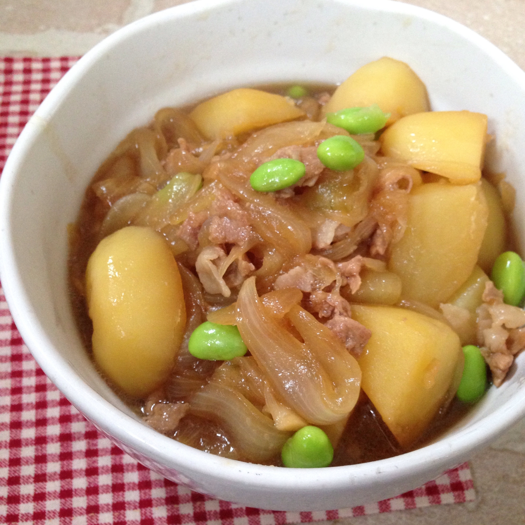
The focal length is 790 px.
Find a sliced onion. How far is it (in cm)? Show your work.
Position in the image: (299, 362)
Endpoints: (239, 292), (348, 411)
Apparent size = sqrt((348 - 239)**2 + (411 - 292)**2) = 161 px
Actual size ~ 4.1 cm
Distance from the camera = focal length * actual size / apparent size = 790 * 4.1 / 161 = 20.1 cm
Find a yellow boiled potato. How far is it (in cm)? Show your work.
Position in the image: (134, 308)
Endpoints: (131, 226), (139, 396)
Apparent size = sqrt((139 - 131)**2 + (396 - 226)**2) = 170 px
Actual size ~ 4.6 cm
Distance from the camera = focal length * actual size / apparent size = 790 * 4.6 / 170 = 21.4 cm
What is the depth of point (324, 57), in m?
0.279
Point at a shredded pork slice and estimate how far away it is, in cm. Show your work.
Position in the image: (326, 299)
Endpoints: (296, 259), (362, 348)
Apparent size = sqrt((362 - 296)**2 + (348 - 259)**2) = 111 px
Actual size ~ 3.0 cm
Distance from the camera = focal length * actual size / apparent size = 790 * 3.0 / 111 = 21.4 cm
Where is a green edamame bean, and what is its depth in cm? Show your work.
Position in the image: (359, 119)
Endpoints: (326, 119), (388, 118)
Apparent size = sqrt((388 - 326)**2 + (119 - 118)**2) = 62 px
Actual size ~ 1.8 cm
Distance from the camera = focal length * actual size / apparent size = 790 * 1.8 / 62 = 22.9 cm
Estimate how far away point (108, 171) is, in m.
0.253
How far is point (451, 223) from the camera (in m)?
0.221
